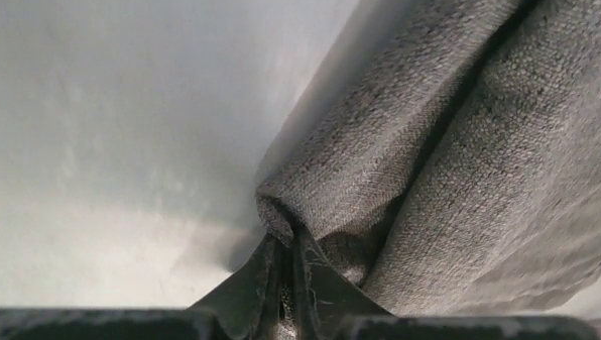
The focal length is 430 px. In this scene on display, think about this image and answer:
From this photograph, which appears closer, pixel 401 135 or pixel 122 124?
pixel 122 124

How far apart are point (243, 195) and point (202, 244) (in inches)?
1.07

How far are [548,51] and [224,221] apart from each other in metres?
0.100

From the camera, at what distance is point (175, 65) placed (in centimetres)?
8.6

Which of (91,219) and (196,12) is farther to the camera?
(91,219)

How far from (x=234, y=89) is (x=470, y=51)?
0.189 ft

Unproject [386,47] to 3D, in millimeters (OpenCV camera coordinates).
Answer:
(20, -28, 101)

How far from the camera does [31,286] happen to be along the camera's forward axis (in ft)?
0.426

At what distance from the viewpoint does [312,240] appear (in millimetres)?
124

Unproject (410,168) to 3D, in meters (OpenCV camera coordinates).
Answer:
(0.035, 0.000, 0.138)

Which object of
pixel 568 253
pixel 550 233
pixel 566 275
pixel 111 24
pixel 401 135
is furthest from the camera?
pixel 566 275

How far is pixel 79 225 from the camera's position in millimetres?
115

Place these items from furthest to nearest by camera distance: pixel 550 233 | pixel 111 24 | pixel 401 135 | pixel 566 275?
pixel 566 275, pixel 550 233, pixel 401 135, pixel 111 24

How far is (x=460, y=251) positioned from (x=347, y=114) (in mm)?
69

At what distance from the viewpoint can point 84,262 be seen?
5.08 inches

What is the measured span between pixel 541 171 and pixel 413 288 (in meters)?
0.058

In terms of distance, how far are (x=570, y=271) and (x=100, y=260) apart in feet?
0.895

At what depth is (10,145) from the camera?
0.290 feet

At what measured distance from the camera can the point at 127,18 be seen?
0.076 metres

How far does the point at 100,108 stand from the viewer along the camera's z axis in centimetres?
8.8

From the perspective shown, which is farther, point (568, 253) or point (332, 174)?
point (568, 253)

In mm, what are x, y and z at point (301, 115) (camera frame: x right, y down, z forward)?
(0, -13, 108)

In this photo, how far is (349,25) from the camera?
0.091m
